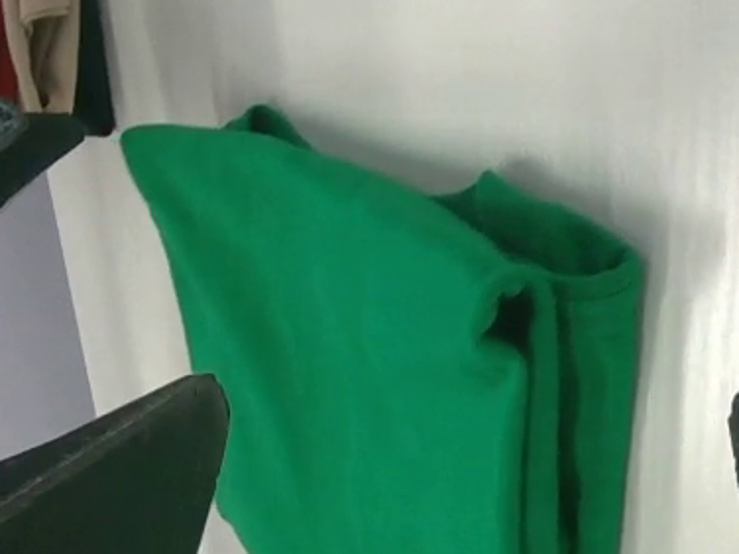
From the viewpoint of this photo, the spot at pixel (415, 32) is 26.9 centimetres away.
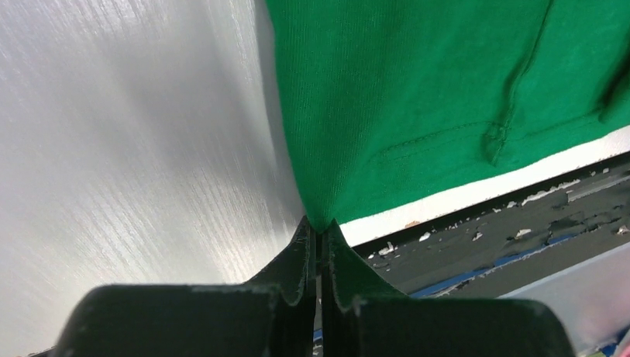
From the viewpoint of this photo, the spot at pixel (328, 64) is 10.7 centimetres away.
